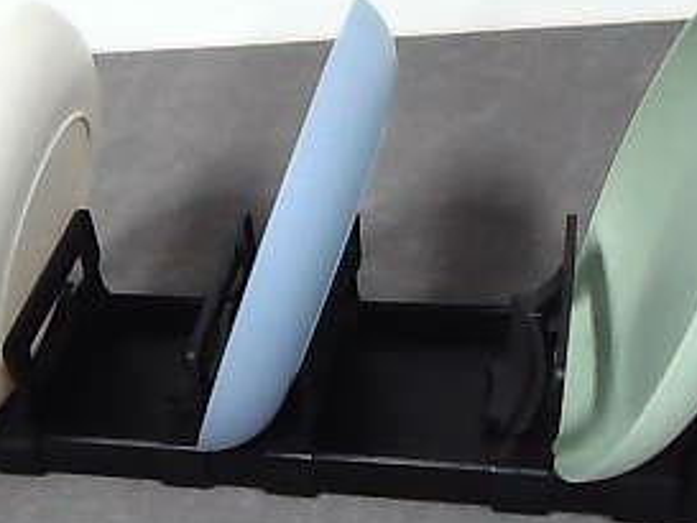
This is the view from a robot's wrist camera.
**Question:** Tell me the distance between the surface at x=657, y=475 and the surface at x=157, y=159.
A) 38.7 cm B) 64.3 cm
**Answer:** A

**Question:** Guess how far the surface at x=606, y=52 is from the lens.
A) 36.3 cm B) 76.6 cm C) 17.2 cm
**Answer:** B

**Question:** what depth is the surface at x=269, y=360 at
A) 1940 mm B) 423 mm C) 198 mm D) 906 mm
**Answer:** B

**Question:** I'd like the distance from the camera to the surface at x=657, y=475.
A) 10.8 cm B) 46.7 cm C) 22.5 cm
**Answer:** B

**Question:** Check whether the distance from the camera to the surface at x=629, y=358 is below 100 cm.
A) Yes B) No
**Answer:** A

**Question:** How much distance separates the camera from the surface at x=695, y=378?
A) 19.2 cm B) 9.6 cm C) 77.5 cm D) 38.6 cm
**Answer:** D

